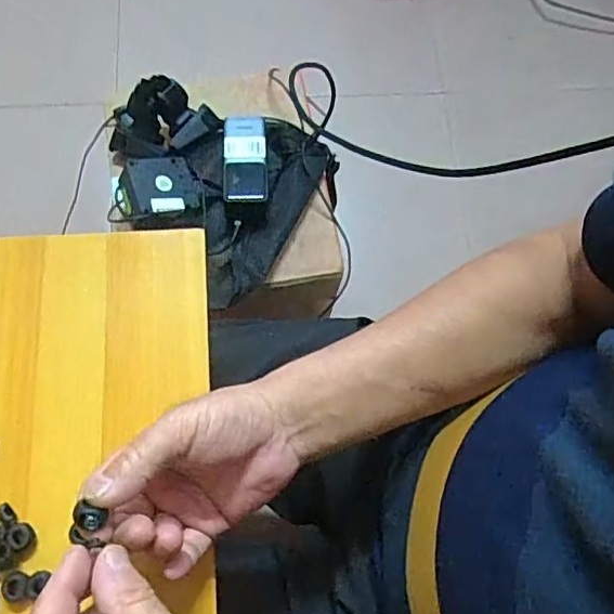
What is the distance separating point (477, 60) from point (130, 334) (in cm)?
107.0

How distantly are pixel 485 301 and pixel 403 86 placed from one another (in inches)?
36.27

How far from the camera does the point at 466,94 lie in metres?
1.249

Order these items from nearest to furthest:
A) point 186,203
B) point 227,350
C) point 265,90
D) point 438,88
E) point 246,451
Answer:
point 246,451, point 227,350, point 186,203, point 265,90, point 438,88

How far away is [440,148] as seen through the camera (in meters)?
1.365

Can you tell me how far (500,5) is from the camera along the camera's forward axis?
4.222 ft

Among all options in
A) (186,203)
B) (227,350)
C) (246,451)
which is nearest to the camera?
(246,451)

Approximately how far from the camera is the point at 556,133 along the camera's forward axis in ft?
4.550

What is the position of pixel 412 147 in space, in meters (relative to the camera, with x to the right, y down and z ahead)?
(0.227, -0.350, 1.353)

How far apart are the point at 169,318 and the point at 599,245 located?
29.1cm

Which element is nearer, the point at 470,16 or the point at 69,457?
the point at 69,457

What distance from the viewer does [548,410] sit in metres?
0.348

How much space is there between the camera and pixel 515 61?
1.293 meters

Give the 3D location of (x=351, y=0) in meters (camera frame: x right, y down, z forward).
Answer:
(0.087, -0.624, 1.245)

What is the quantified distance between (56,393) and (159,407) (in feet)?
0.256

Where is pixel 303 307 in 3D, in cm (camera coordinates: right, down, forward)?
(-0.7, 0.0, 89.1)

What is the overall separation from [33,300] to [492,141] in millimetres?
1158

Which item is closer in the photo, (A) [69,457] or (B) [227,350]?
(A) [69,457]

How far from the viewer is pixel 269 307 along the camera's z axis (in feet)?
2.843

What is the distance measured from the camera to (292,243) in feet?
2.595

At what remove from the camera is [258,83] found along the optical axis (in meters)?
0.855

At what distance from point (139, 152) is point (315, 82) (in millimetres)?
279
